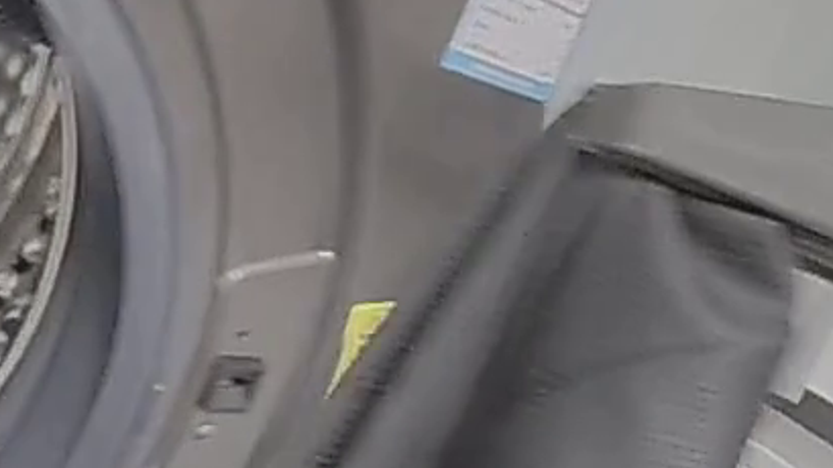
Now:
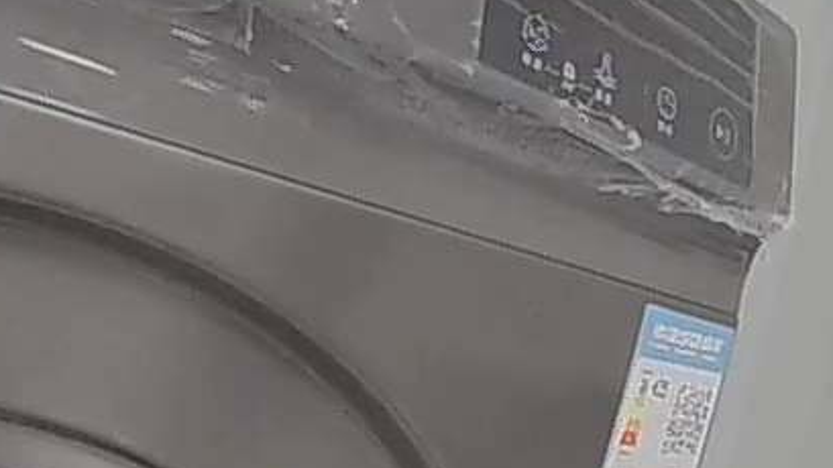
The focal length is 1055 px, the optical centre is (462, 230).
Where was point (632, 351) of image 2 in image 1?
out of view
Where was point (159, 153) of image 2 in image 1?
out of view
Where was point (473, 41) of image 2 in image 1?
out of view
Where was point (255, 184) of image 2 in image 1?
out of view
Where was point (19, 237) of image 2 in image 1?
out of view
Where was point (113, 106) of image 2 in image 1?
out of view
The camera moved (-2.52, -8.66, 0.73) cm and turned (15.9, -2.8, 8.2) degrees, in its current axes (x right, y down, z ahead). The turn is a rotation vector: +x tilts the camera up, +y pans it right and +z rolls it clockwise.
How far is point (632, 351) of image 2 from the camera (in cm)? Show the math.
Same point in image 1: out of view, so can't triangulate
Depth by eye ≈ 37.5 cm
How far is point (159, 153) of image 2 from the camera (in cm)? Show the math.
Same point in image 1: out of view, so can't triangulate
Depth by eye ≈ 23.9 cm
